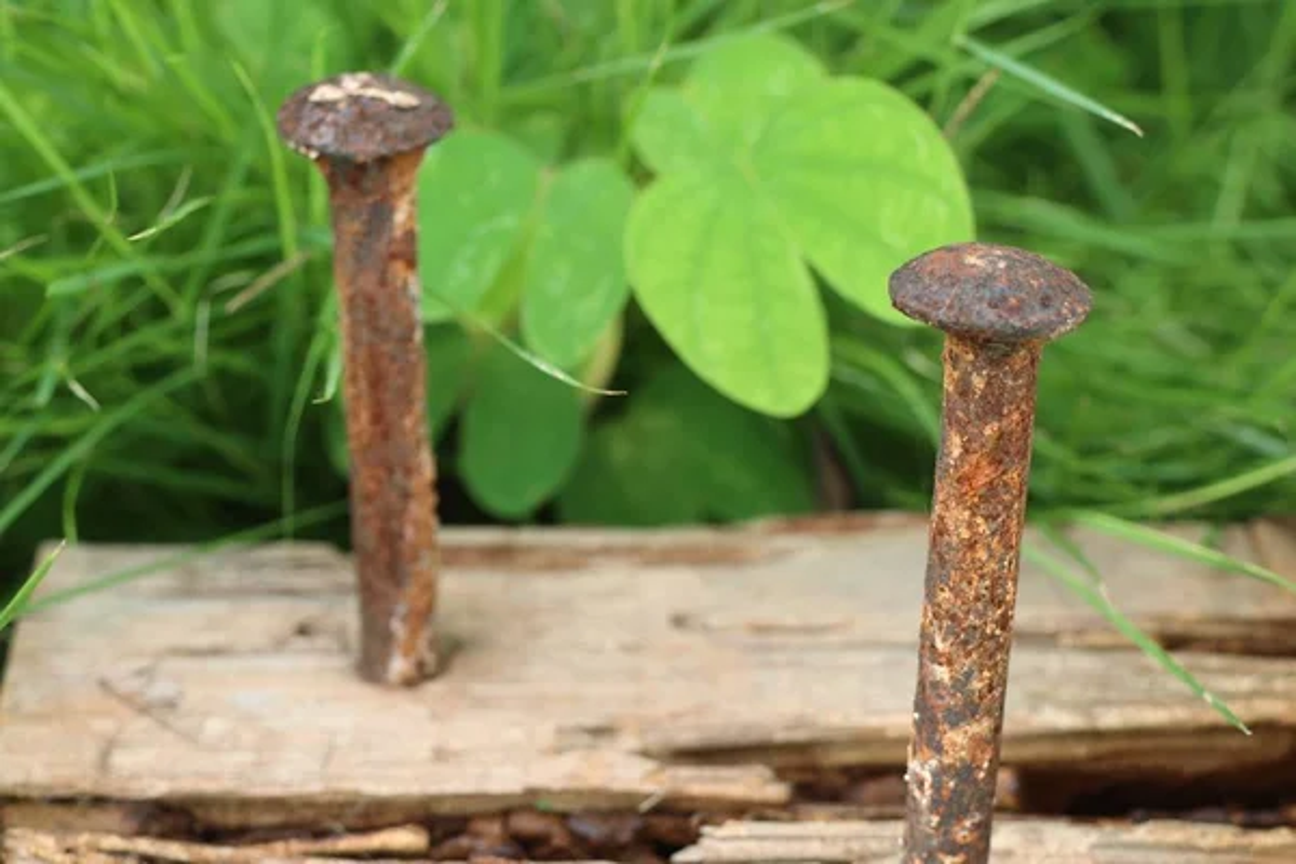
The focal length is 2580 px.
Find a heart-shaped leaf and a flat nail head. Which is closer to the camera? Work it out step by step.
Heart-shaped leaf: pixel (780, 212), depth ≈ 34.1 cm
Flat nail head: pixel (990, 294), depth ≈ 25.8 cm
Comparison: 25.8 < 34.1
Closer to the camera: flat nail head
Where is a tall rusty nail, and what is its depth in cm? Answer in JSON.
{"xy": [379, 351], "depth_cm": 30.8}
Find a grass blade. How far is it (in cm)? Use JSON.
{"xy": [191, 554], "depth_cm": 35.0}
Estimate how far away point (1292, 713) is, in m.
0.33
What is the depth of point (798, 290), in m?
0.33
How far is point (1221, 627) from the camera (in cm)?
34.3
